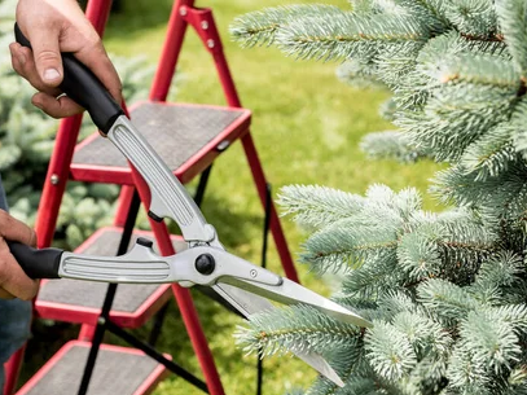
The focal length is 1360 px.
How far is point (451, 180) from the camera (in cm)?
140.9
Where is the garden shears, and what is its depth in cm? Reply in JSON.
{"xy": [188, 222], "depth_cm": 149.2}
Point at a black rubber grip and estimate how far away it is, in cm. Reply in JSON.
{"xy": [83, 88], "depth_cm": 155.4}
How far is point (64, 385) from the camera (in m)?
2.21
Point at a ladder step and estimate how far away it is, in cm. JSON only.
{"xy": [167, 139], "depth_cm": 200.5}
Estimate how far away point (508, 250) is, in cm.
145.7
